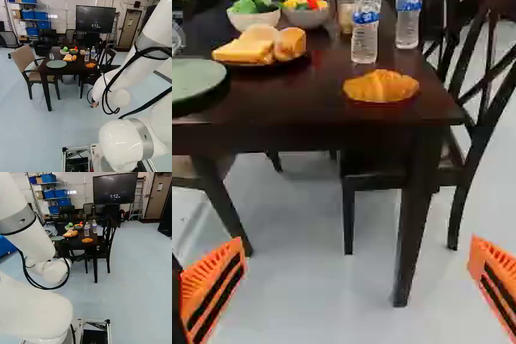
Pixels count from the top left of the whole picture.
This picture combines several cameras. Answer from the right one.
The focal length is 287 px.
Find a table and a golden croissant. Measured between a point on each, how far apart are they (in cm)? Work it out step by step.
Table: pixel (284, 122), depth ≈ 48.9 cm
Golden croissant: pixel (382, 86), depth ≈ 51.3 cm
Difference across the image ≈ 18.2 cm
Depth difference = 51.3 − 48.9 = 2.4 cm
Total distance = √(difference across the image² + depth difference²) = √(18.2² + 2.4²) = 18.4 cm
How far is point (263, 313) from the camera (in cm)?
91.8
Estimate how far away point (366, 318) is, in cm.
90.7
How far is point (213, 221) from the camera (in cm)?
120.4
